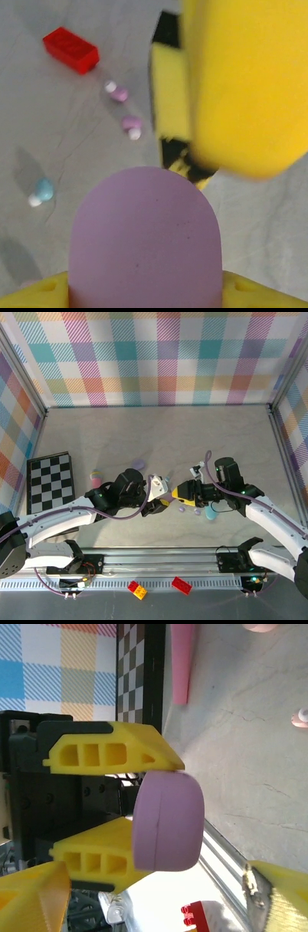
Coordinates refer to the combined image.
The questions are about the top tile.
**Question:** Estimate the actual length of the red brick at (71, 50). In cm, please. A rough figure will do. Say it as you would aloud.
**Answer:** Seven centimetres

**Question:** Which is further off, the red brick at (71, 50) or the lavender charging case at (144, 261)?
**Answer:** The red brick

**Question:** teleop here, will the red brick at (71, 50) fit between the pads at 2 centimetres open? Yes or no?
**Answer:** No

